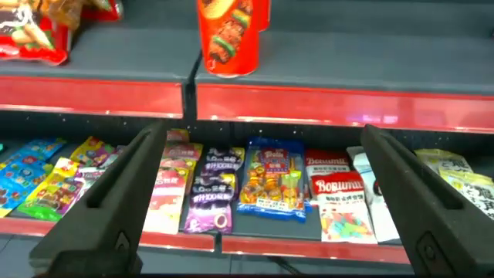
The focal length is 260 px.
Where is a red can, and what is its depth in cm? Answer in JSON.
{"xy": [228, 22], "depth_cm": 24.5}
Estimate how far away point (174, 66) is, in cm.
30.3
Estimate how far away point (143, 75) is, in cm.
29.0
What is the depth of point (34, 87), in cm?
30.0
